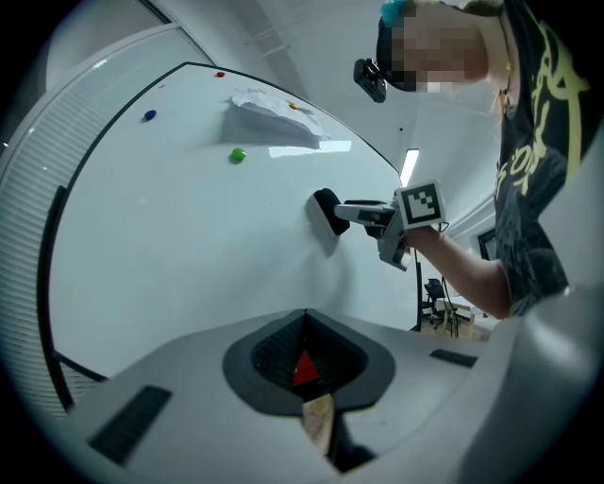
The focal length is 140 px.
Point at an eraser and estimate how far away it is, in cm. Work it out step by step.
Position in the image: (327, 209)
Edge pixels: (321, 189), (344, 231)
Apparent span = √((344 - 321)² + (231 - 189)²) = 48 px
True span ≈ 11.0 cm
Depth = focal length × true span / apparent span = 140 × 11.0 / 48 = 32.1 cm
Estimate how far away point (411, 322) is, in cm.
45.5
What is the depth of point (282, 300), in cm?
24.8
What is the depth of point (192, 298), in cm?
17.9
